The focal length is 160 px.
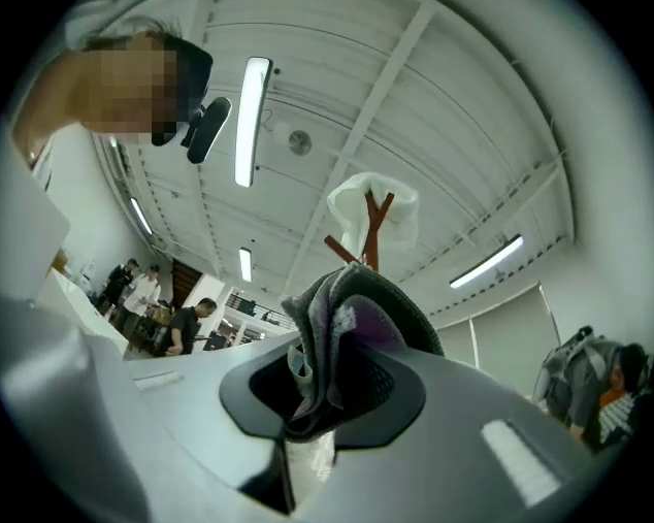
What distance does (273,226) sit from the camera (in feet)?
7.380

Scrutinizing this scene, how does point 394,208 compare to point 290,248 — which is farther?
point 290,248

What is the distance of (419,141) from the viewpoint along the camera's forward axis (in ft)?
3.488

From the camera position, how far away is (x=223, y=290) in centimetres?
381.8

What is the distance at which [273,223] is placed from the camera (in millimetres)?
2200

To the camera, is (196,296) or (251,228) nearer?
(251,228)

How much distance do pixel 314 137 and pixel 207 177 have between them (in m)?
1.632

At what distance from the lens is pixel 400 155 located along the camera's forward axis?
119.8 cm

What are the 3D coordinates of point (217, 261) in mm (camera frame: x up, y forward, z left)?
(-12, 3437, 2737)

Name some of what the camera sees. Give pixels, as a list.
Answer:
- folded cloth [336, 322]

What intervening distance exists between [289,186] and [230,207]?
1123mm

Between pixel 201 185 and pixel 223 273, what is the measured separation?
9.261 ft

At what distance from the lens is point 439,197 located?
4.593ft

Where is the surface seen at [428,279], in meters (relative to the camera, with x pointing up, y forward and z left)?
(-0.278, 2.162, -1.570)

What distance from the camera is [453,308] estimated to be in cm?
301.0

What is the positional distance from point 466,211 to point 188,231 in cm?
493.1

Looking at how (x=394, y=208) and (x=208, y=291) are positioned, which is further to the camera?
(x=208, y=291)

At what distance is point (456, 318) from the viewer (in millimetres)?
2856
